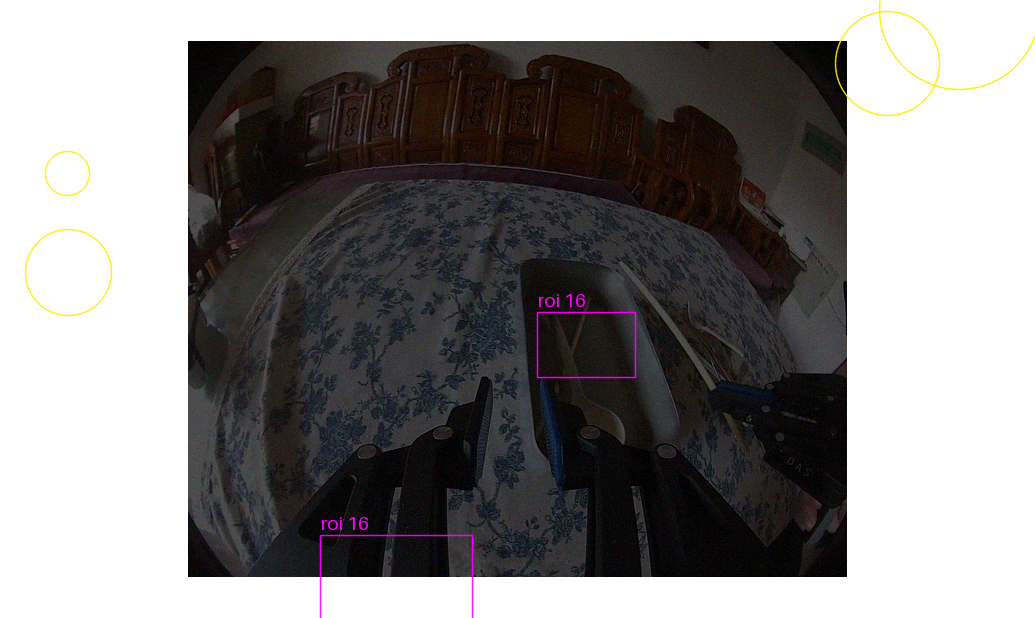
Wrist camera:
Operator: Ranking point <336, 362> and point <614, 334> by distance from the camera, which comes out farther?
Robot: Point <614, 334>.
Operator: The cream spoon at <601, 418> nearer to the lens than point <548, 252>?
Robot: Yes.
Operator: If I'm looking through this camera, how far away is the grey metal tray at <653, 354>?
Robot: 20.6 cm.
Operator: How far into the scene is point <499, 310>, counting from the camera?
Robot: 28.6 cm.
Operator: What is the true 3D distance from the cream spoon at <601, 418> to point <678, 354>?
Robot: 16.3 cm.
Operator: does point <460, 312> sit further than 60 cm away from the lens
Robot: No.
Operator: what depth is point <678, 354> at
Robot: 27.8 cm.
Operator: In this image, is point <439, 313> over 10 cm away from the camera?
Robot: Yes.
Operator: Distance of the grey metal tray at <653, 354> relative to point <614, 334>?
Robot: 7.8 cm.
